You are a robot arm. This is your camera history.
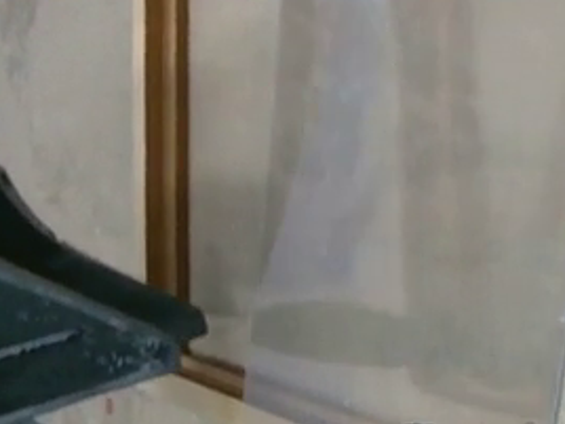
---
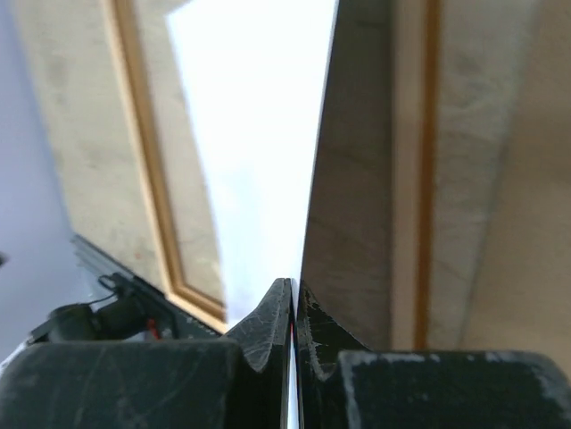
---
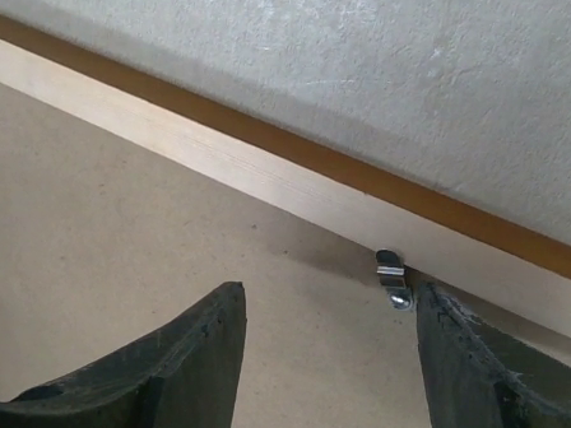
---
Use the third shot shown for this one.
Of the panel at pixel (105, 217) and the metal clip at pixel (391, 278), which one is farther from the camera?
The panel.
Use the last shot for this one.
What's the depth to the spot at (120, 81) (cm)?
18.0 cm.
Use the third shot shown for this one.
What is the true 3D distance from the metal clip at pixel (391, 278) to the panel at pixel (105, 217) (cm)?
10.7 cm.
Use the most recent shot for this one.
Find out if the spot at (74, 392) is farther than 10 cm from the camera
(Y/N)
N.
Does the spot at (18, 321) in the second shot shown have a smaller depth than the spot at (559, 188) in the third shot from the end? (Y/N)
N.
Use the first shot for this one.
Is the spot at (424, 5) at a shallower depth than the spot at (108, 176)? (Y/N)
Y.
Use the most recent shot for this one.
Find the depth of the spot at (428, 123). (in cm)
14.8 cm.
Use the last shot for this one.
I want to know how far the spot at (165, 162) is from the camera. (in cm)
18.2 cm.
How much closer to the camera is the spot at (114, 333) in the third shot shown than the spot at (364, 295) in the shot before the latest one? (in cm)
5.9 cm.
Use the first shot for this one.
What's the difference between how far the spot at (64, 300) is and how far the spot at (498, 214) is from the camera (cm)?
5.0 cm.
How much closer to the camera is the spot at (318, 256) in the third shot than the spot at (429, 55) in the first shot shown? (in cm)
15.2 cm.
